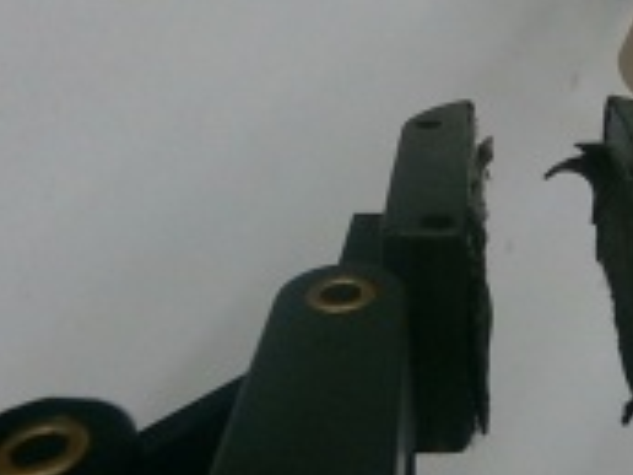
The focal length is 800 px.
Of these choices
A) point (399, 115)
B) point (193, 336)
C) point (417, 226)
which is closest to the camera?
point (417, 226)

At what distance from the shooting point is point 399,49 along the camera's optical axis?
0.728 feet

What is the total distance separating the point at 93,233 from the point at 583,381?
0.12m

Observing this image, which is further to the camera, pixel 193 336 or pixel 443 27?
pixel 443 27

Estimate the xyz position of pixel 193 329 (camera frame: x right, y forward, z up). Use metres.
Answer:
(-0.027, 0.193, -0.021)

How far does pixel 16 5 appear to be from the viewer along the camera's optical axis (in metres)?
0.24

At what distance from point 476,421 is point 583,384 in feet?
0.36

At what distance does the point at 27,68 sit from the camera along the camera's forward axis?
0.23m

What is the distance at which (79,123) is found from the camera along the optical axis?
0.715 ft

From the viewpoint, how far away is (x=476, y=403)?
0.267 ft

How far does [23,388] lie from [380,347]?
0.14 m

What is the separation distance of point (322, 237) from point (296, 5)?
0.07m

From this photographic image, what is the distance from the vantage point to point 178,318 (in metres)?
0.19

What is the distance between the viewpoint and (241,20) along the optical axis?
0.23 meters

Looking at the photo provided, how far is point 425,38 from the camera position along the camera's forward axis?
22.3cm

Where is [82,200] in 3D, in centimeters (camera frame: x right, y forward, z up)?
(-5.5, 20.9, 0.9)

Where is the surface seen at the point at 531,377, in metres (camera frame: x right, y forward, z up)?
(0.050, 0.181, -0.032)

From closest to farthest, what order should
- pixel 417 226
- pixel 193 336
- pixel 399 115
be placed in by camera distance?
pixel 417 226, pixel 193 336, pixel 399 115

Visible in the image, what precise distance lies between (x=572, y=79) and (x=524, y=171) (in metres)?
0.03

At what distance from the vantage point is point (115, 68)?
0.738 feet

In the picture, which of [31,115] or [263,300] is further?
[31,115]

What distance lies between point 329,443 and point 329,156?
15.5cm

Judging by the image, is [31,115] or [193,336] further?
[31,115]
